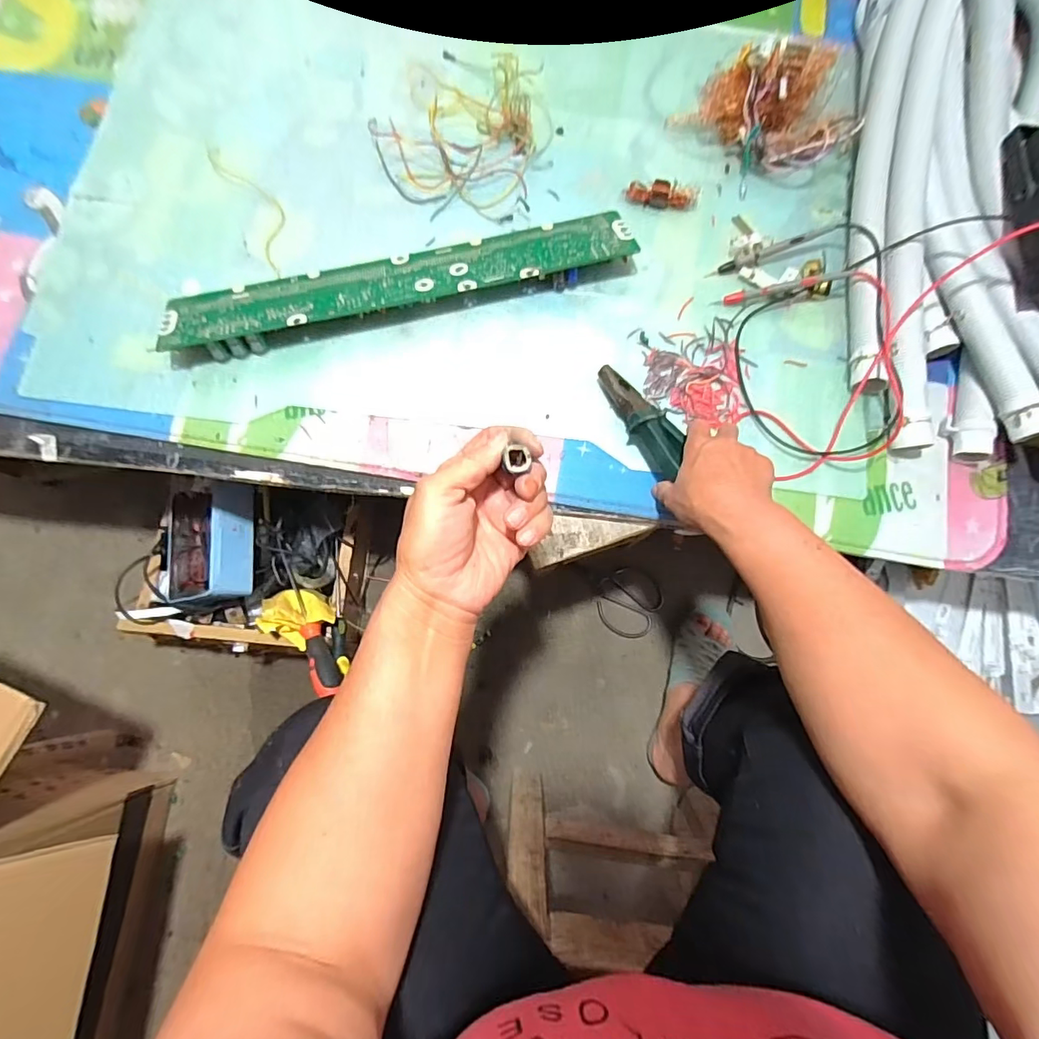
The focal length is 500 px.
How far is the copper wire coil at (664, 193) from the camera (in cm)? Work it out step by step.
Edge pixels: (623, 192), (696, 197)
Actual span: about 8.3 cm
Span in pixels = sqrt((696 - 623)^2 + (197 - 192)^2) = 73 px
Distance = focal length * actual span / span in pixels = 500 * 8.3 / 73 = 56.8 cm
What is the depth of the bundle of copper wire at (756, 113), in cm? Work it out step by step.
Edge pixels: (728, 156), (838, 46)
Actual span: about 17.1 cm
Span in pixels = sqrt((838 - 728)^2 + (156 - 46)^2) = 156 px
Distance = focal length * actual span / span in pixels = 500 * 17.1 / 156 = 54.8 cm
